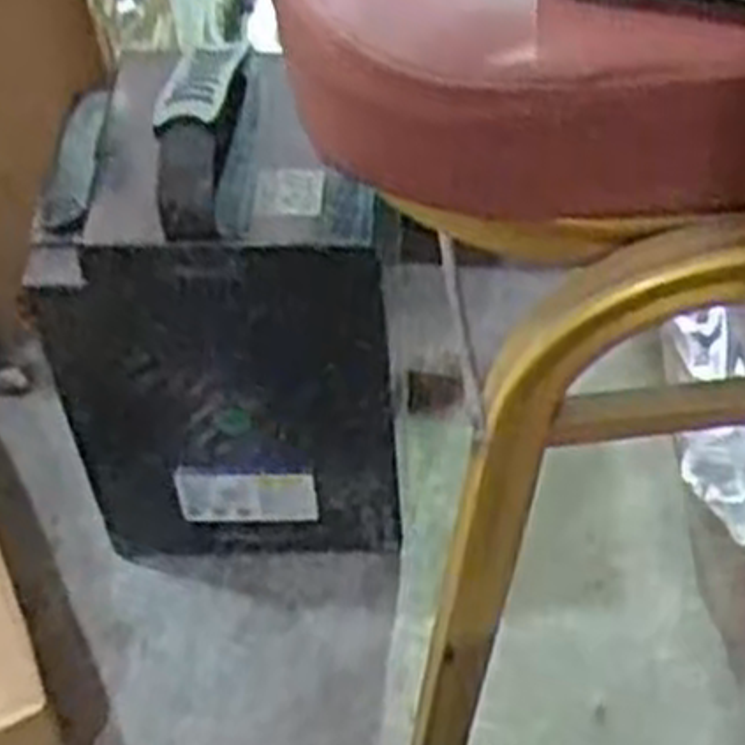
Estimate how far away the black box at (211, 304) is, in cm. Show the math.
Opposite edges: (211, 53), (211, 555)
Real size: about 28.3 cm
Size in the image = 555 - 53 = 502 px
Focal length: about 1390 px
Depth = focal length * real size / size in the image = 1390 * 28.3 / 502 = 78.4 cm
